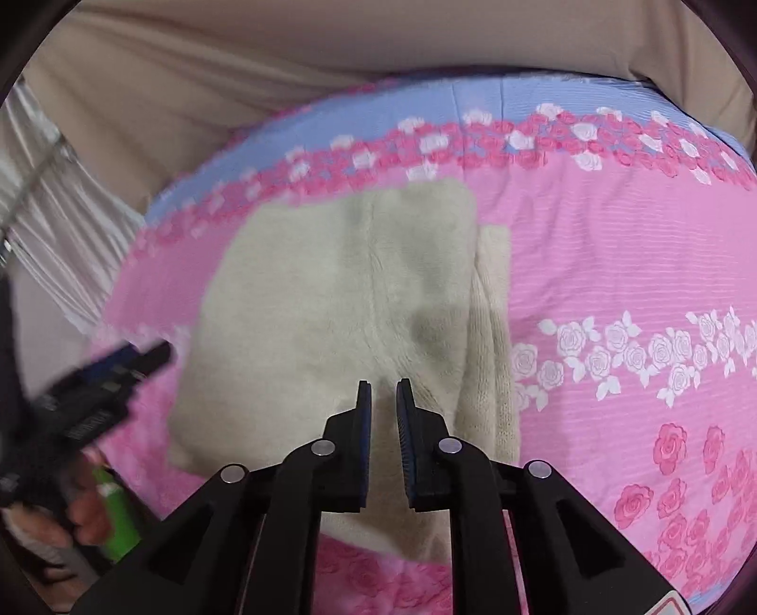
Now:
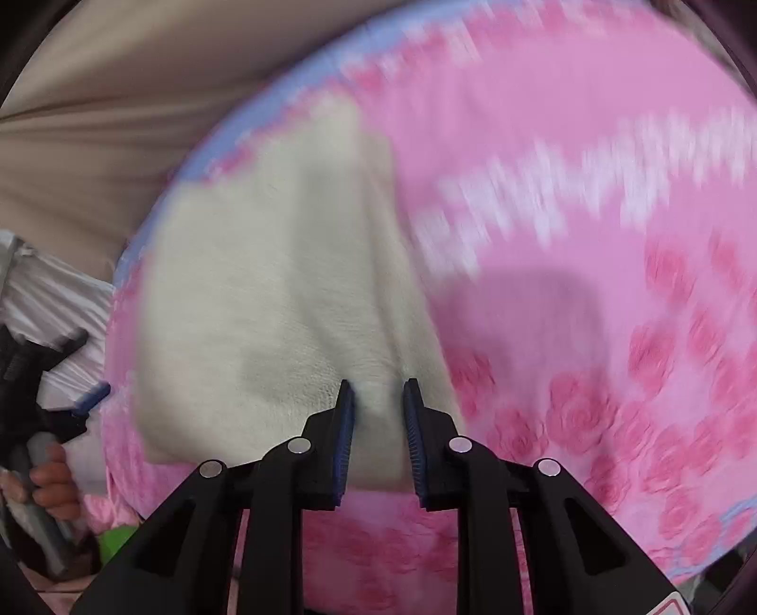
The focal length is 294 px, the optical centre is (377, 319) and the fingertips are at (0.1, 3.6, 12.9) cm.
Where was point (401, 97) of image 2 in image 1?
[520, 178]
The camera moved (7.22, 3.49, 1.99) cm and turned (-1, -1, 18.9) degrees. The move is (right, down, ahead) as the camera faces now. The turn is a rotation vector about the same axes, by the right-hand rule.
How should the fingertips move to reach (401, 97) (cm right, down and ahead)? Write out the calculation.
In image 1: (520, 178)
Lens distortion: too large to triangulate
Depth by eye ≈ 20.4 cm
Right of the camera ≈ 2.1 cm
Down from the camera ≈ -19.6 cm
From the fingertips = (right, down, depth) − fingertips = (2.1, -19.6, 20.4) − (0.1, 3.6, 12.9) = (2.0, -23.2, 7.5) cm
Between the fingers? no
